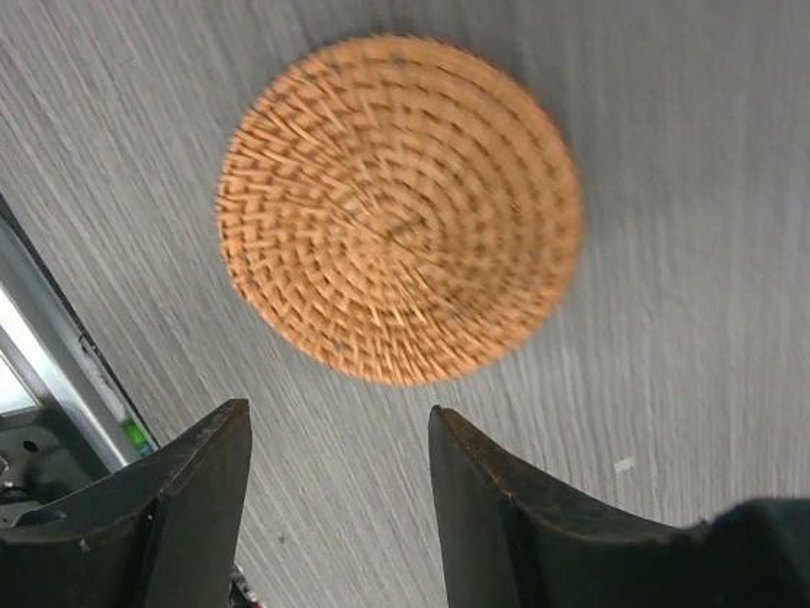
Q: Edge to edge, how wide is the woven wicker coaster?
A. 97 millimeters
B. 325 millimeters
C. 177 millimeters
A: A
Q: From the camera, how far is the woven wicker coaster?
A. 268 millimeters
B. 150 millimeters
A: B
